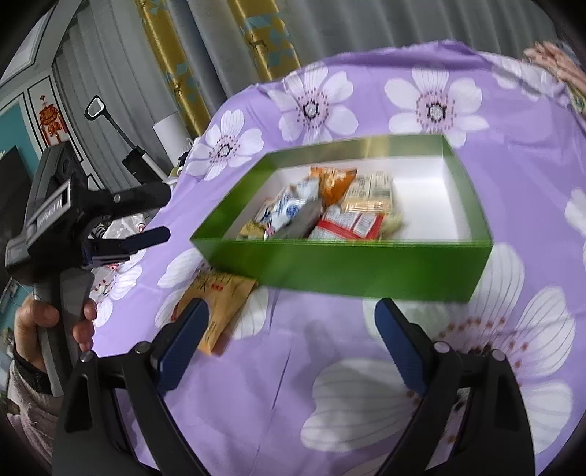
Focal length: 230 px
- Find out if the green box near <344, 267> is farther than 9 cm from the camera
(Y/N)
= Y
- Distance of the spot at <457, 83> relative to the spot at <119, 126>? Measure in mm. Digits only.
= 1917
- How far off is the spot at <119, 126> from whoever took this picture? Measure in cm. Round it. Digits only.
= 113
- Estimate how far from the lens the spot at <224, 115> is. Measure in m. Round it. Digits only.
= 0.59
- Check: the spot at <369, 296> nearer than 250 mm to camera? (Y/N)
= Y
